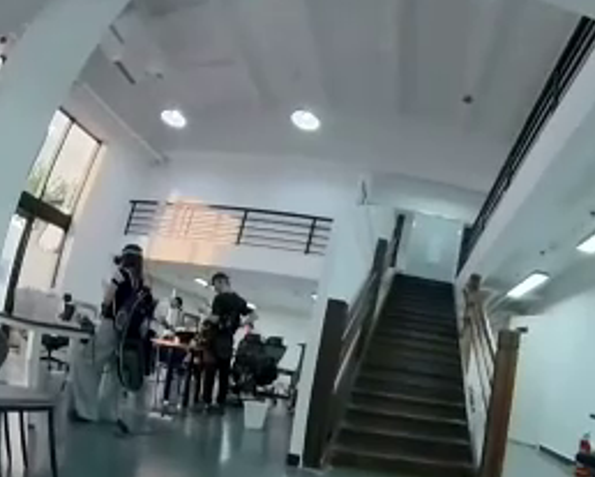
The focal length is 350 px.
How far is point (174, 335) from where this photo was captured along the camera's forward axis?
442.2 centimetres

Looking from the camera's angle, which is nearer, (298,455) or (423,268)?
(298,455)

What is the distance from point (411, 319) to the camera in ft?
14.922

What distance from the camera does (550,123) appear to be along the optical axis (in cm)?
206.0

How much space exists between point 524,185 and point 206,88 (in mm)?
5969

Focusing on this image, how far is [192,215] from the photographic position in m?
7.780

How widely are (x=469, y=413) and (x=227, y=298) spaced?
2943 millimetres

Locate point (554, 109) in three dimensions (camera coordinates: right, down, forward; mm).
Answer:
(1688, -1080, 2110)

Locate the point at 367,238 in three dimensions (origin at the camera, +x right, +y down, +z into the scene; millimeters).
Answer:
(756, -15, 3959)

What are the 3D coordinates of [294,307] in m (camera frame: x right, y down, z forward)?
(-0.103, 1.350, 7.215)

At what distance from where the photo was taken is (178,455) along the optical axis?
228.1cm

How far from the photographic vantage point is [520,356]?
13.887ft

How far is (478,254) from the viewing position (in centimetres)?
407.7

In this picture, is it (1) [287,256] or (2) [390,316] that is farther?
(1) [287,256]

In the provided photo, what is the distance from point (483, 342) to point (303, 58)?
16.701 ft

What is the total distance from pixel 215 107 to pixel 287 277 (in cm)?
350.1

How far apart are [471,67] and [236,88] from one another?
3.939 meters

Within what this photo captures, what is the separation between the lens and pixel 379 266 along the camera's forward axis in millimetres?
4571

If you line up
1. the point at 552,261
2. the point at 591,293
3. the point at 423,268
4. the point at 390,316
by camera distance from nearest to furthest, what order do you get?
the point at 591,293 → the point at 552,261 → the point at 390,316 → the point at 423,268

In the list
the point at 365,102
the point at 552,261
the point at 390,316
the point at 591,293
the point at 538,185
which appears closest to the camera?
the point at 538,185

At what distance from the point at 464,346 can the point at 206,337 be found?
3.062 metres

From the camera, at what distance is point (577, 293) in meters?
3.132

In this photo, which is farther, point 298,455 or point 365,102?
point 365,102
